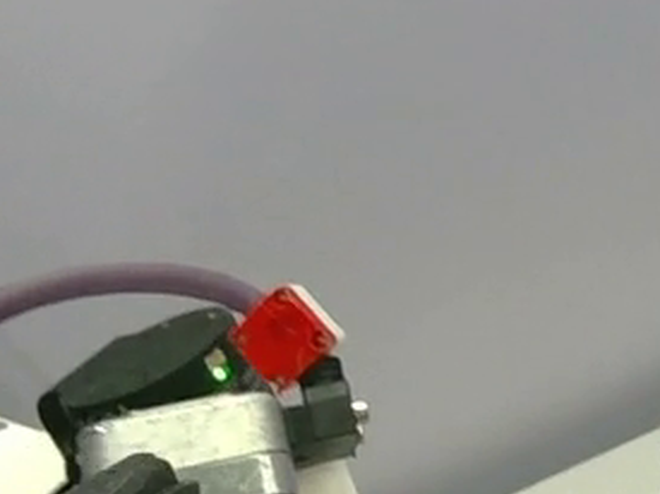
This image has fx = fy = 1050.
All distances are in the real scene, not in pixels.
The segment joining the point at (94, 32) and the point at (162, 20) has a length of 4.4 cm.
The point at (534, 101) appears at a camera distance of 81.1 cm.
Of the point at (190, 372) and the point at (162, 20), the camera is closer to the point at (190, 372).
The point at (94, 32) is at a depth of 70.4 cm.
The estimated depth of the point at (387, 456) from the camera is 87.2 cm.
The camera sees the point at (164, 377) at a depth of 28.5 cm.
